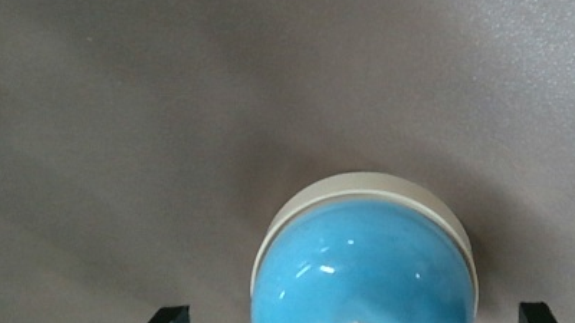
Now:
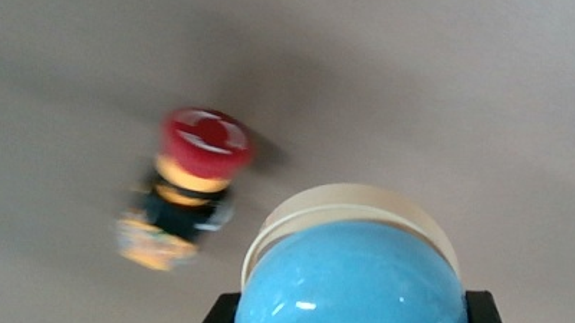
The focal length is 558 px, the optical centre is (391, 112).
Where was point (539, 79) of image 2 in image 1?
[432, 35]
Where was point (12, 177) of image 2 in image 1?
out of view
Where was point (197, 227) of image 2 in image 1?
out of view
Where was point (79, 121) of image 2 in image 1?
out of view
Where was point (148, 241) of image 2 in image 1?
out of view
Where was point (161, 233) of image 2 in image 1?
out of view
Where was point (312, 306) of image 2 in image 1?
moved
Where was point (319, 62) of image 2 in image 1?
out of view
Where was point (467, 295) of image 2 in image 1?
on the gripper
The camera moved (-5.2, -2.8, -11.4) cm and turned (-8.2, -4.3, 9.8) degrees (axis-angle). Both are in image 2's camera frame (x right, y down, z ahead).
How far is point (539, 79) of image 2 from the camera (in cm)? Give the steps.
Same point in image 1: (432, 35)
Lens distortion: small
Without the rotation = (432, 35) rotated by (8.2, 4.3, -9.8) degrees = (455, -59)
Parallax in y = -59 - 79 = -138 px
Pixels from centre = -59 - 112 = -171 px
Depth = (focal length * move down - pixels from centre * move ahead) / parallax = (558 * (-2.8) - (-171) * (-11.4)) / (-138) = (-1562.4 - 1949.4) / (-138) = -3511.8 / (-138) = 25.4 cm
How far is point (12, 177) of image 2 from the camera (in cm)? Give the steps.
Same point in image 1: out of view, so can't triangulate
Depth: about 28.1 cm
